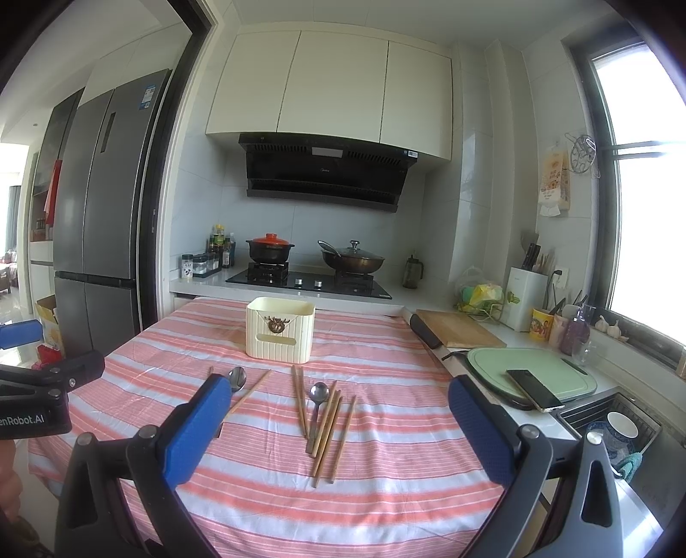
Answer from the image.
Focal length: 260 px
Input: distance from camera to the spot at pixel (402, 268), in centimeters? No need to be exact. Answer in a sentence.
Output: The spot at pixel (402, 268) appears at a camera distance of 163 cm.
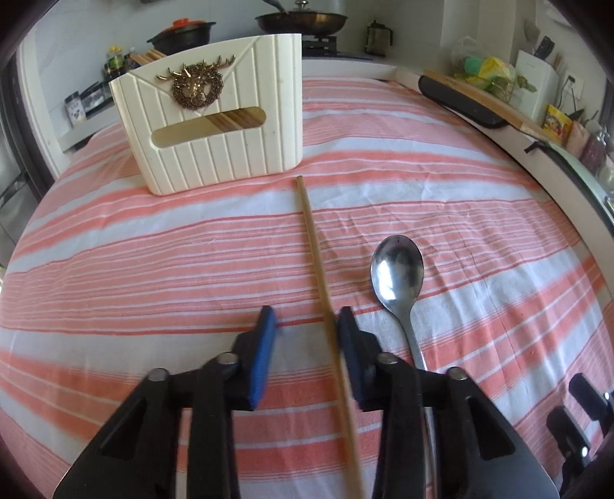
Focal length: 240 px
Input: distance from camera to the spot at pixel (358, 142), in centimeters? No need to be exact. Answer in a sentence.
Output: The spot at pixel (358, 142) appears at a camera distance of 24 cm.
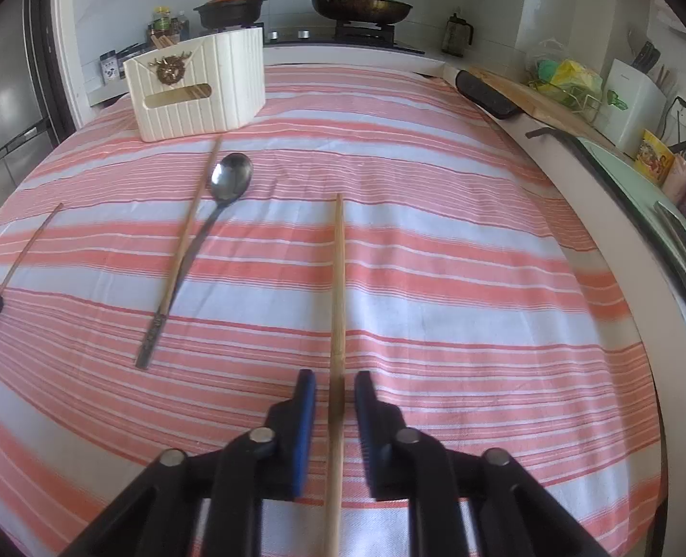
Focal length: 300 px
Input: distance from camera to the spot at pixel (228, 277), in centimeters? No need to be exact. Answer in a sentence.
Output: The spot at pixel (228, 277) appears at a camera distance of 17 cm.
